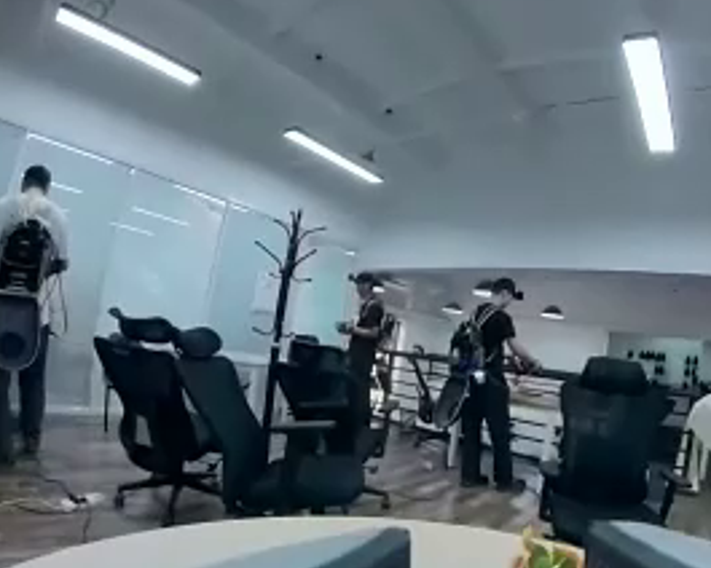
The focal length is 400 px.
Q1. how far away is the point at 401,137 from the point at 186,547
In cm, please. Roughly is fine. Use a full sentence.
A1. The segment joining the point at 186,547 and the point at 401,137 has a length of 486 centimeters.

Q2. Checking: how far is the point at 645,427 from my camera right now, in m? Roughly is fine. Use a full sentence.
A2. The z-distance from the camera to the point at 645,427 is 1.45 meters.

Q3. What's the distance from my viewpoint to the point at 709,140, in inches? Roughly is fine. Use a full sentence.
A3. The estimated depth of the point at 709,140 from the camera is 114 inches.

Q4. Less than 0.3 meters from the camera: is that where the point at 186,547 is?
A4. no

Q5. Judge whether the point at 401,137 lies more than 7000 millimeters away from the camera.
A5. no

